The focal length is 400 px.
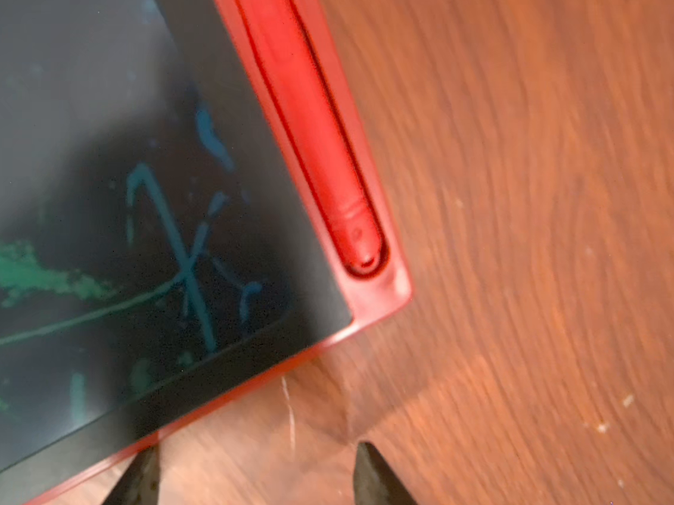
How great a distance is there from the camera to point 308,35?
71 mm

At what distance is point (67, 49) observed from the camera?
2.32 inches

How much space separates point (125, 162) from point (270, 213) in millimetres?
28

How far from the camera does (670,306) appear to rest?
12.0cm

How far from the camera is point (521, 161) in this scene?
93 mm

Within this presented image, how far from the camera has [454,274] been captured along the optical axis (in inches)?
3.80

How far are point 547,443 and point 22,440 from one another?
0.426 ft

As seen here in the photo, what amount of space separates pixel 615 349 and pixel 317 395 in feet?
0.26

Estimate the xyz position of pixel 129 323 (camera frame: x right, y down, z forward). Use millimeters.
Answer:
(-42, 13, 74)

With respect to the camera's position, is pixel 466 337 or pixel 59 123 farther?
pixel 466 337

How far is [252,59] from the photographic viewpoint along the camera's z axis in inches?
2.69

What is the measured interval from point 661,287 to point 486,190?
2.25 inches

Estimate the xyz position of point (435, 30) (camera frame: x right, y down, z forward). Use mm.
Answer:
(17, -39, 79)

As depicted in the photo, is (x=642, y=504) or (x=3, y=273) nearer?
(x=3, y=273)

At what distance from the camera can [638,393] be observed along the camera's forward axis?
0.13 meters

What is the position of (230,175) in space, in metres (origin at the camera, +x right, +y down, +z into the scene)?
(-0.020, -0.013, 0.072)

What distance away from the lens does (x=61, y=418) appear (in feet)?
0.24

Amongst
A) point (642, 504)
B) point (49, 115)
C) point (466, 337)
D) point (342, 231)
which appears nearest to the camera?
point (49, 115)

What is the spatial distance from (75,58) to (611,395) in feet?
0.48

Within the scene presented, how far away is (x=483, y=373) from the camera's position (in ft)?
0.35

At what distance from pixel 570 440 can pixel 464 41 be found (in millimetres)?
103

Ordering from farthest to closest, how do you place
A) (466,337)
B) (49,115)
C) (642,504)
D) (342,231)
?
(642,504)
(466,337)
(342,231)
(49,115)

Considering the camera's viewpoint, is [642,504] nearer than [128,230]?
No
